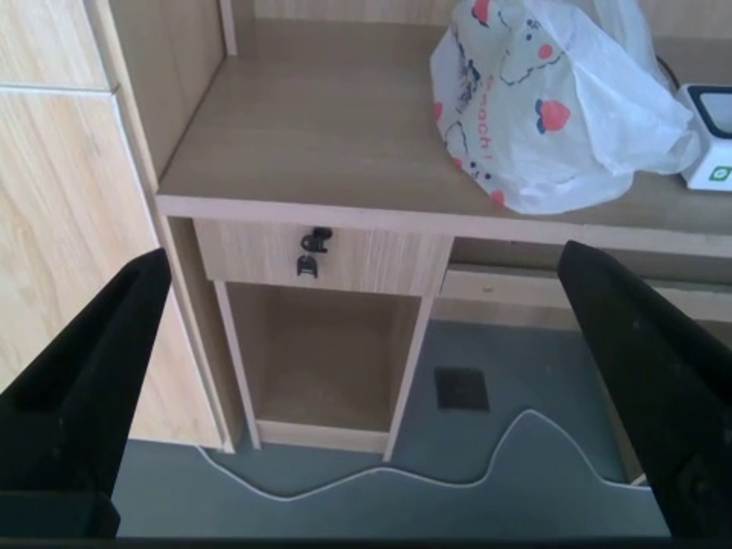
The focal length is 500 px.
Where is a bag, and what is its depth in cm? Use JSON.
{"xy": [561, 116], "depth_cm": 40.9}
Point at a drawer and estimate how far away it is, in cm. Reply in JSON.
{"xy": [378, 261], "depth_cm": 57.4}
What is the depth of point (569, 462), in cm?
101.1
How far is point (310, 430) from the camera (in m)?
0.953
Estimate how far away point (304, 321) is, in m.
1.072
